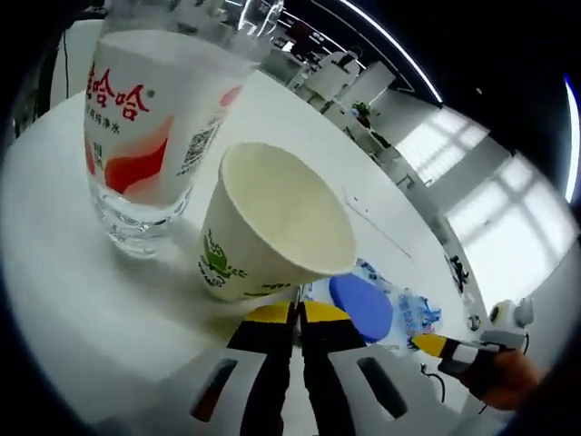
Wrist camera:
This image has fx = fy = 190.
| sensor-to-white paper cup seen at (272, 219) distance (centimeters) | 11.6 |
| camera-to-wipes pack seen at (368, 304) distance (centimeters) | 18.4 |
| point (345, 140) depth from viewpoint (centimeters) | 71.0 |
| depth of point (280, 275) (centimeters) | 7.0 |
